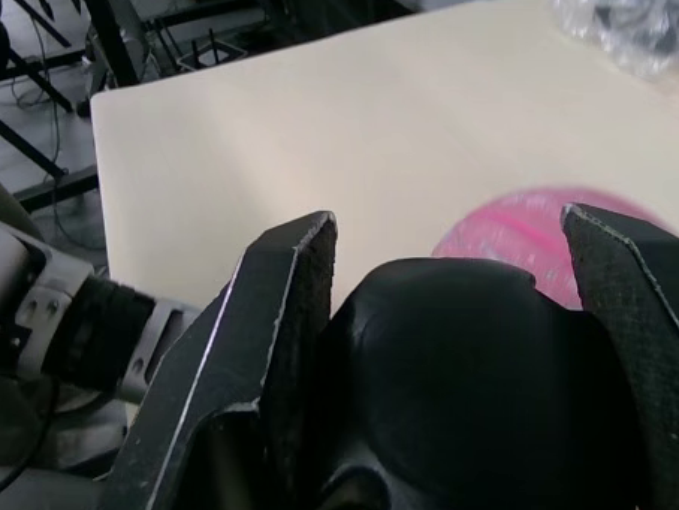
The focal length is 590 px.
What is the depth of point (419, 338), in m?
0.071
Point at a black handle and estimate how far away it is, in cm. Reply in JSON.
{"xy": [467, 397], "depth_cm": 6.5}
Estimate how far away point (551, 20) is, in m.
0.872
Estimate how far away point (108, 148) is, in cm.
67.7
